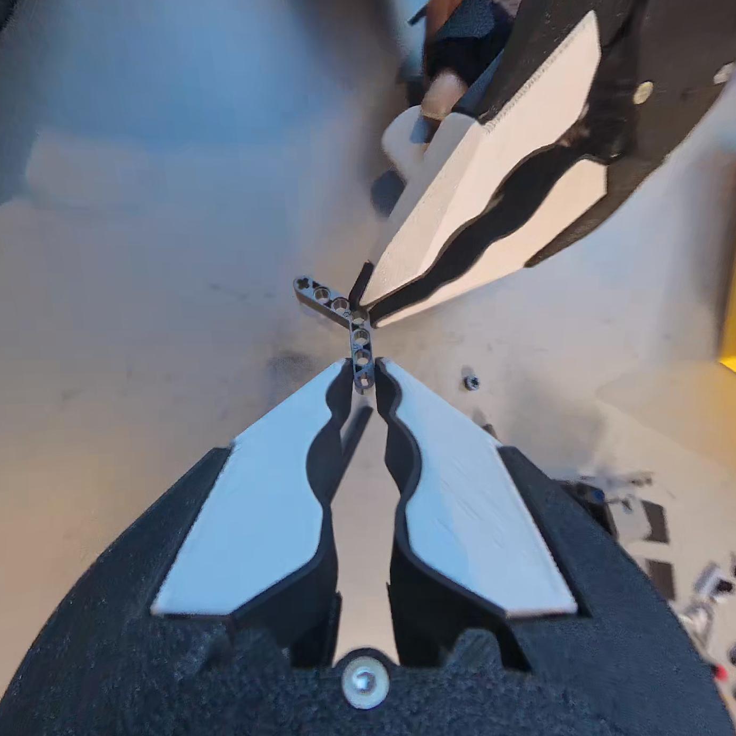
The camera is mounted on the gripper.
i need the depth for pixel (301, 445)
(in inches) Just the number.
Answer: 3.7
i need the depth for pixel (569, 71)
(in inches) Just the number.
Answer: 5.2
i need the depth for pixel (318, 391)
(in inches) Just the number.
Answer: 4.5
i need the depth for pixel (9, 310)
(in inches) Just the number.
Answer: 6.1
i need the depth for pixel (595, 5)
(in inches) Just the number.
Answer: 4.9
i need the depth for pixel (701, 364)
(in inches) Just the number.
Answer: 11.1
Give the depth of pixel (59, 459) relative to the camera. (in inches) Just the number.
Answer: 5.9
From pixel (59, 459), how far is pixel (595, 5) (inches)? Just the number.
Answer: 8.5
